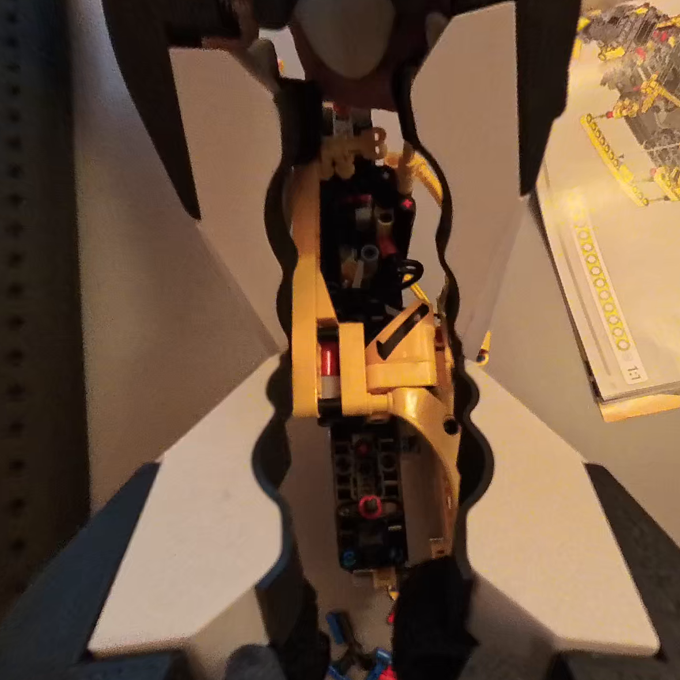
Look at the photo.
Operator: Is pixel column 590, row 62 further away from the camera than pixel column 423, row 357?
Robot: Yes.
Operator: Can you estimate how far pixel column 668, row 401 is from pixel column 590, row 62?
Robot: 0.207 m.
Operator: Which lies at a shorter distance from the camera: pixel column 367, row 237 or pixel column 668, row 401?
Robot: Pixel column 367, row 237.
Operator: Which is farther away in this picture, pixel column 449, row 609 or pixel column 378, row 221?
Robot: Pixel column 378, row 221.
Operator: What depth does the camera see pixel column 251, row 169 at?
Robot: 0.131 m.
